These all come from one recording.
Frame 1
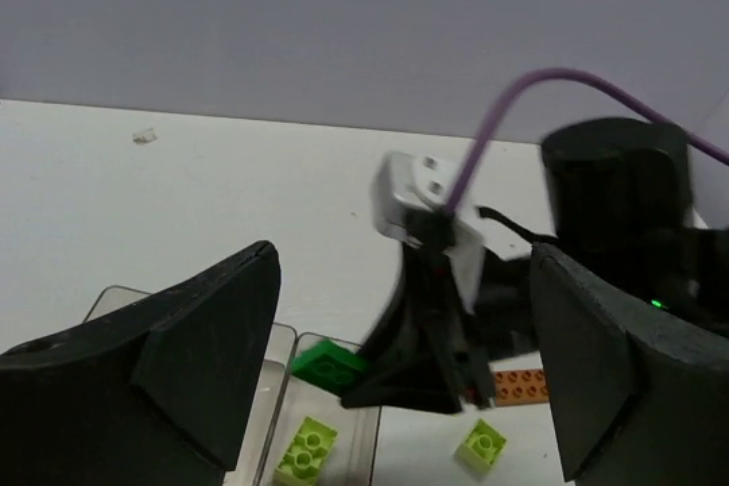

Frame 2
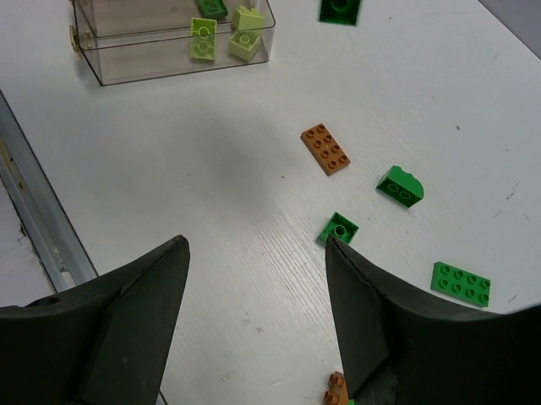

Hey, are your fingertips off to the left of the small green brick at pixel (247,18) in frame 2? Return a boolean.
false

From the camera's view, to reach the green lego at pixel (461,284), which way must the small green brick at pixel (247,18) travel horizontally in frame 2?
right

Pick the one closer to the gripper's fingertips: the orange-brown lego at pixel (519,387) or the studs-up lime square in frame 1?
the studs-up lime square

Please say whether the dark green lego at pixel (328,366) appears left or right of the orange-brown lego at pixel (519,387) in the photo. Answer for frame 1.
left

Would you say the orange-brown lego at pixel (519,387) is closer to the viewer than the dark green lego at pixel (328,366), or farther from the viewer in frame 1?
farther

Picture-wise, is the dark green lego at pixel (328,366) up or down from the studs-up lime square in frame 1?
up

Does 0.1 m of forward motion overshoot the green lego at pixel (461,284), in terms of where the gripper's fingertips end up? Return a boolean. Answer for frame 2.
true

